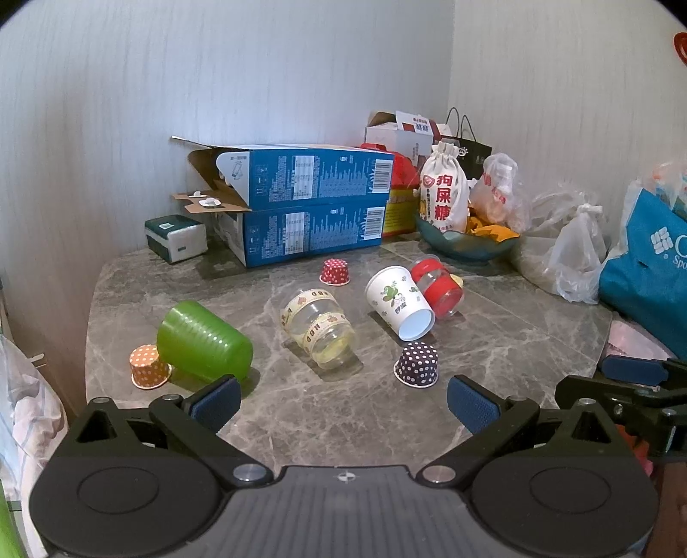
how far away is the red-lidded jar at [430, 276] from the green cup at [196, 341]
=> Approximately 30.4 cm.
Which one's nearer, the white paper cup at [392, 291] or the red dotted cup at [335, 270]?
=> The white paper cup.
How wide must the gripper open to fit around the red dotted cup at [335, 270]?
=> Approximately 4.2 cm.
Which has the lower depth value, the red-lidded jar or the green cup at [196, 341]?
=> The green cup.
